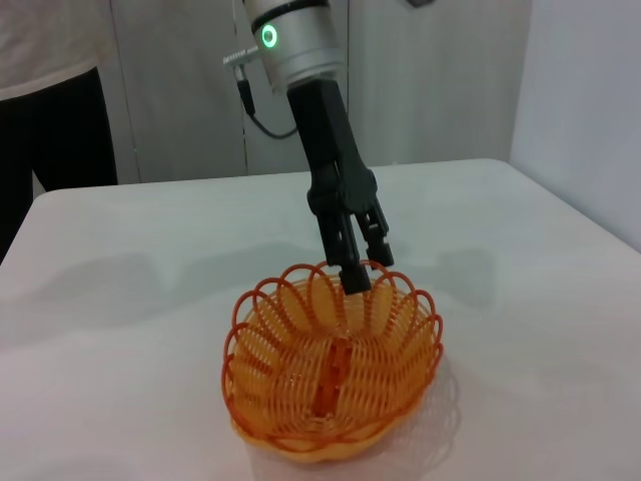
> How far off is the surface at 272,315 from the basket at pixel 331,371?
64 mm
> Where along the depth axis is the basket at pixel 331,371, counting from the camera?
413 mm
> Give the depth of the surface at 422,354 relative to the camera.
407 mm
